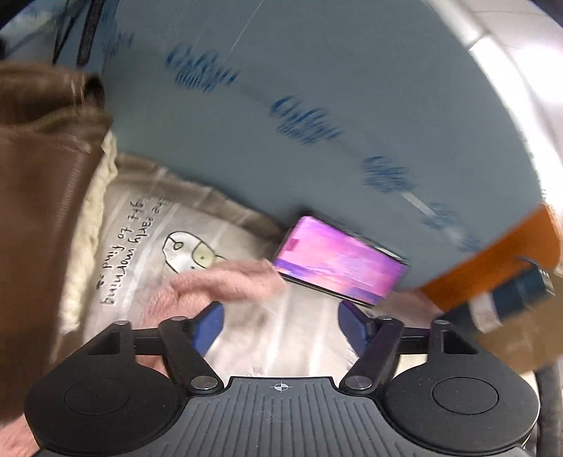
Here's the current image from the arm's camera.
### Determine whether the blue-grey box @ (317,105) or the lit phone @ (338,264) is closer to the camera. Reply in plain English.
The blue-grey box is closer to the camera.

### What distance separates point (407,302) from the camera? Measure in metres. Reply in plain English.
Depth: 0.403 metres.

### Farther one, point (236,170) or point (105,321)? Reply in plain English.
Probably point (236,170).

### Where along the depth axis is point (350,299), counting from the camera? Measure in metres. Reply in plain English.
Maybe 0.316 metres.

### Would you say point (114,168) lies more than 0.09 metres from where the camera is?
Yes

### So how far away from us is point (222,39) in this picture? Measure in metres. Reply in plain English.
About 0.131 metres from the camera.

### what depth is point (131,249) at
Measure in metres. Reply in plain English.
I'd estimate 0.190 metres.

